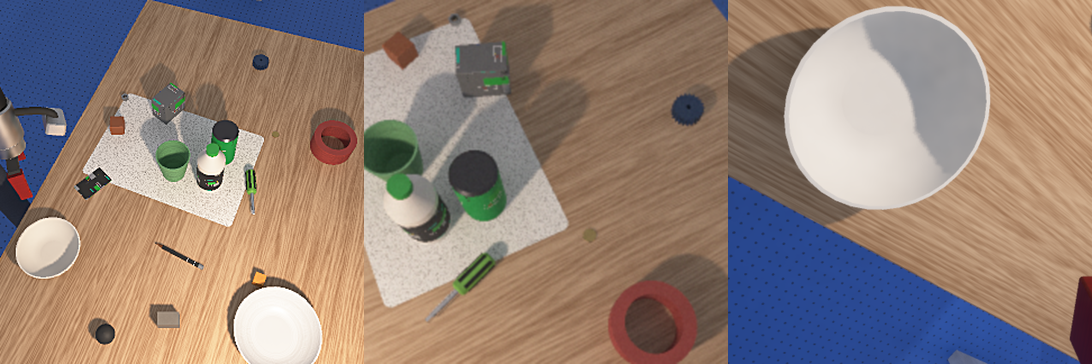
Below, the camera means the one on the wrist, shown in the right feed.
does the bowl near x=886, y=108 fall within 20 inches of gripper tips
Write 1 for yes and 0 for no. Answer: 1
